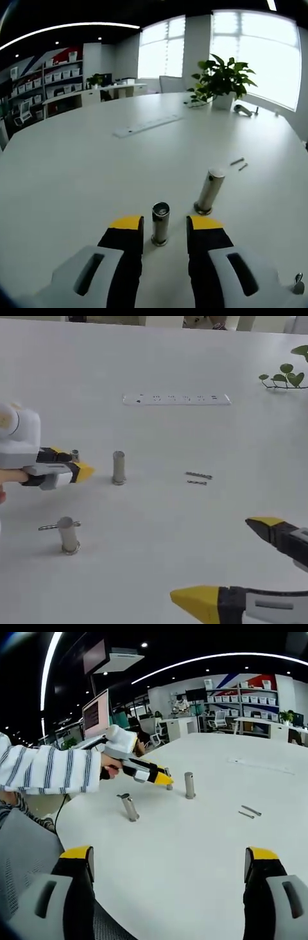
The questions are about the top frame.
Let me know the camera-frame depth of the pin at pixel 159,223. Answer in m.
Roughly 0.098 metres.
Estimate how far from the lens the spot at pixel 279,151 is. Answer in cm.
Roughly 30.4 centimetres.
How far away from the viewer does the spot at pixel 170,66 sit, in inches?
I'd say 110.0 inches.
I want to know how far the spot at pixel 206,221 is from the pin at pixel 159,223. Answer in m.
About 0.037 metres.
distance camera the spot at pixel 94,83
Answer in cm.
255.3 centimetres or so.
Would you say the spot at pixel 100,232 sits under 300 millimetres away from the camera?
Yes.
